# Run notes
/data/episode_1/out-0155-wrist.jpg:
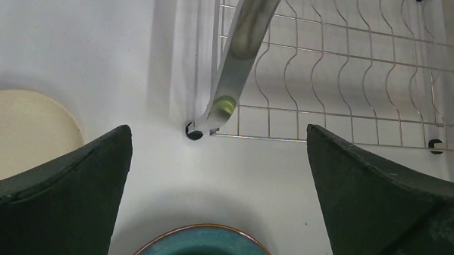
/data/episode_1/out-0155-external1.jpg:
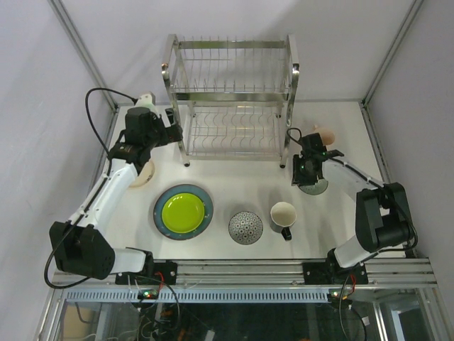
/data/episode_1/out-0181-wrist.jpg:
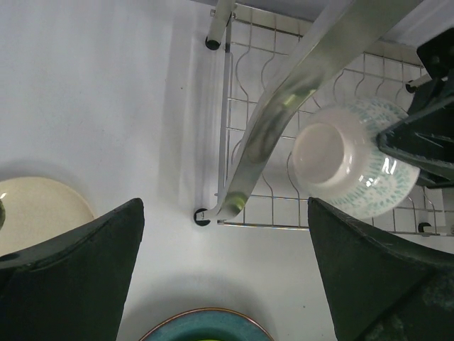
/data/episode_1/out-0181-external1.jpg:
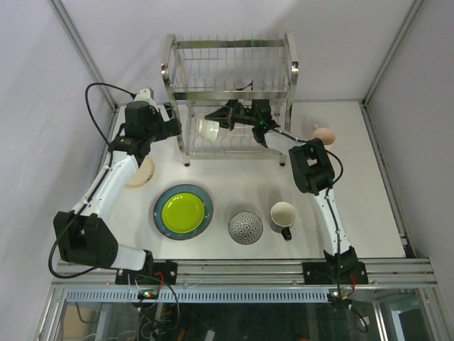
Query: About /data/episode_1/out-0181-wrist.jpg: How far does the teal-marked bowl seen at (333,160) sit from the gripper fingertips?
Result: approx. 4.2 in
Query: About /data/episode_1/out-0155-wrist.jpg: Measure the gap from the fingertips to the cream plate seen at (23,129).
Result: approx. 11.1 in
